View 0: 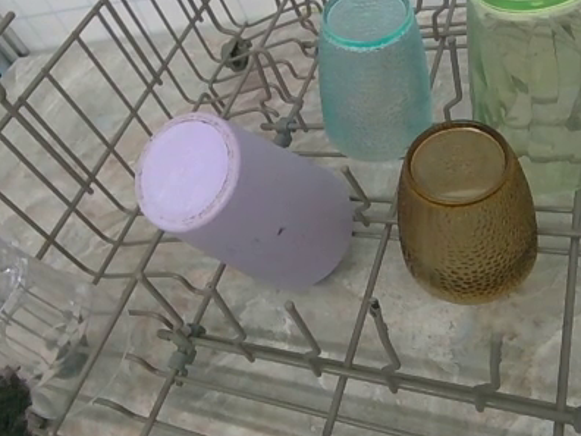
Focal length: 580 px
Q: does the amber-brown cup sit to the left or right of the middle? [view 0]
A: right
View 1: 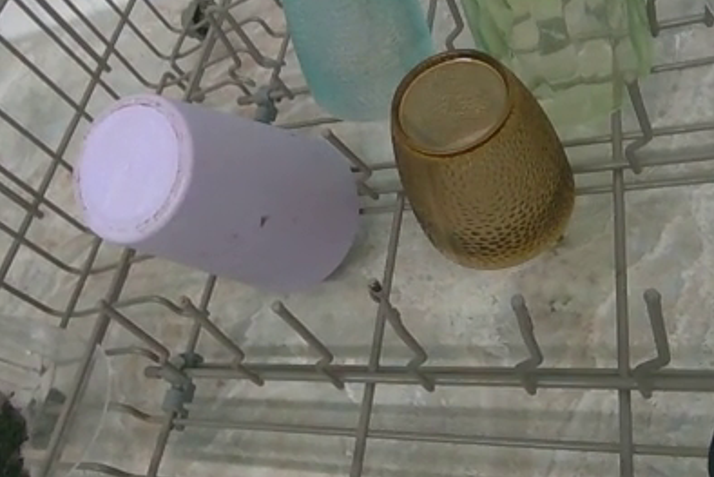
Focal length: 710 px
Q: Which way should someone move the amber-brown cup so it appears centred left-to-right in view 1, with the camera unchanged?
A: left
